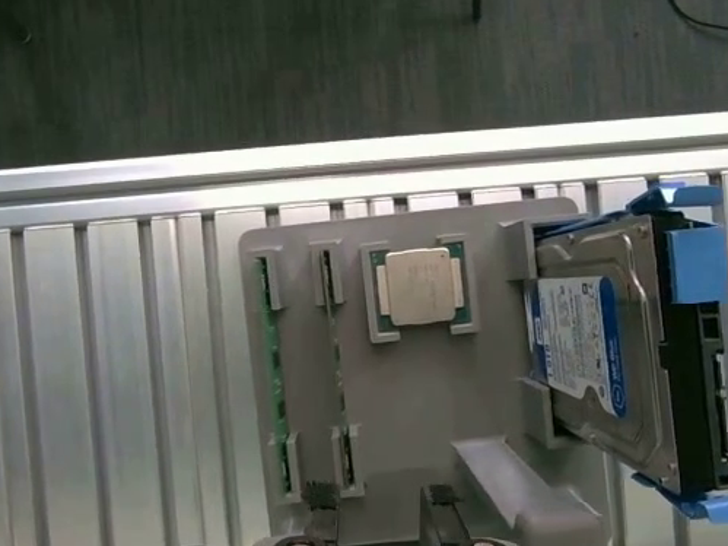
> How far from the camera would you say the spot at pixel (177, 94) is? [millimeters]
1197 mm
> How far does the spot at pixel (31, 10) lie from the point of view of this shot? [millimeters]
1192 mm
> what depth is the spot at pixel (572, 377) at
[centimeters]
28.5 cm
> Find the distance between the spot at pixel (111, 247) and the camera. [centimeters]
35.0 cm
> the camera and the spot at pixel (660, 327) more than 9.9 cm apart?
yes
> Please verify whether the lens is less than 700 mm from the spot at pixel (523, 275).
yes
